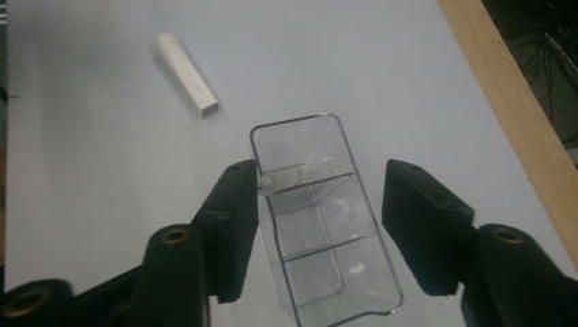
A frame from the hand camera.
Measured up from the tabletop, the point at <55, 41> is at 0.0 cm.
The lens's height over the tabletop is 27.1 cm.
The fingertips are 16.5 cm off the tabletop.
